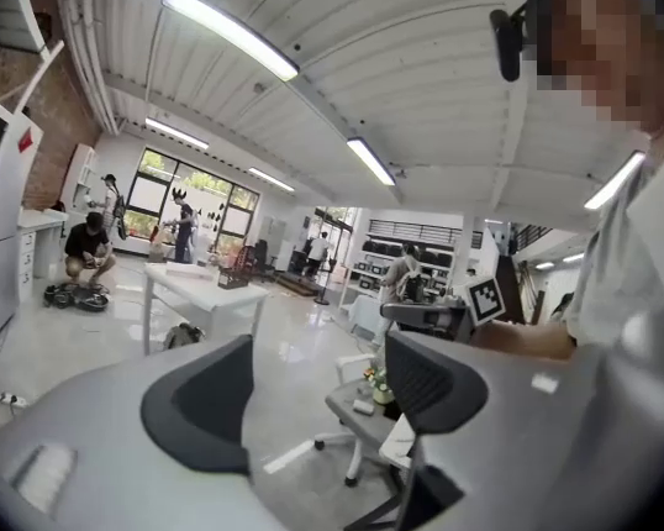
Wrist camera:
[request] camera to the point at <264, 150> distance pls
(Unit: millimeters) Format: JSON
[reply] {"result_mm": 3147}
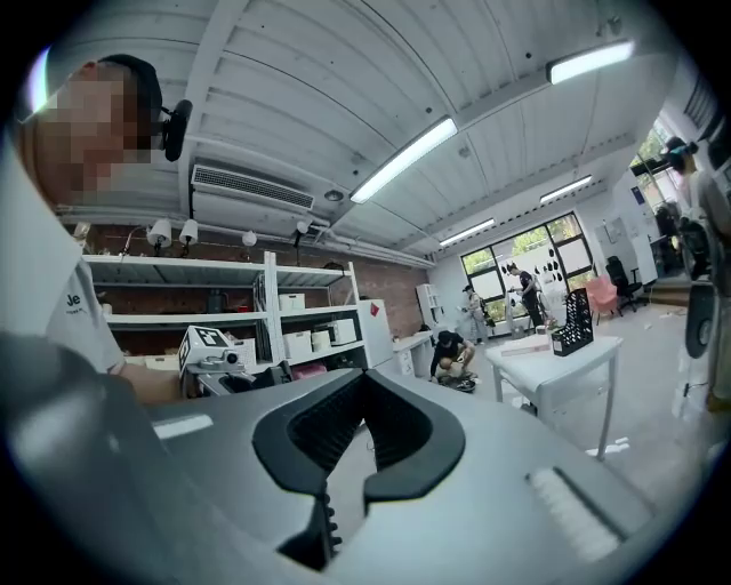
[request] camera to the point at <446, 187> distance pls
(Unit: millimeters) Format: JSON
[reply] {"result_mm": 2350}
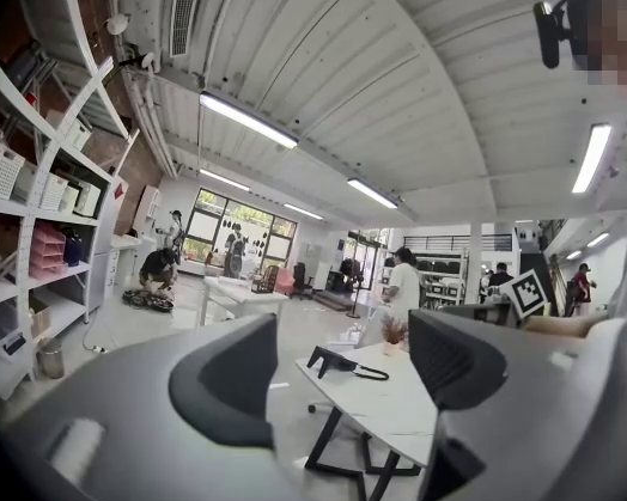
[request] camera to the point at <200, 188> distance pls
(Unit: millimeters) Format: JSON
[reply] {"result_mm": 4835}
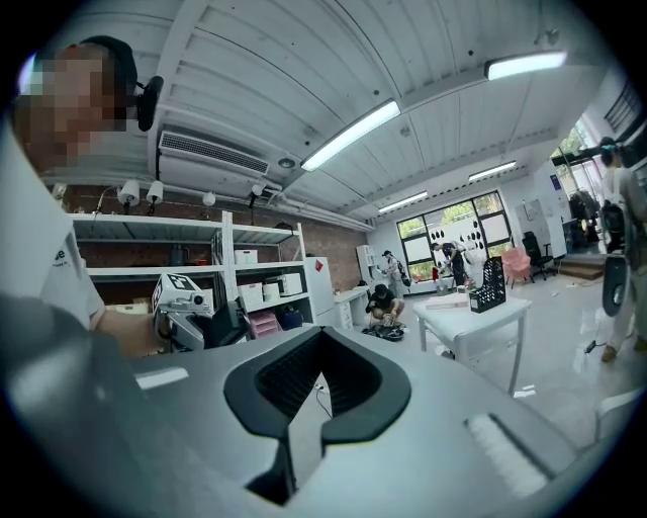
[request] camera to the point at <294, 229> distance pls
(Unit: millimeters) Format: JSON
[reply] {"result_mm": 3004}
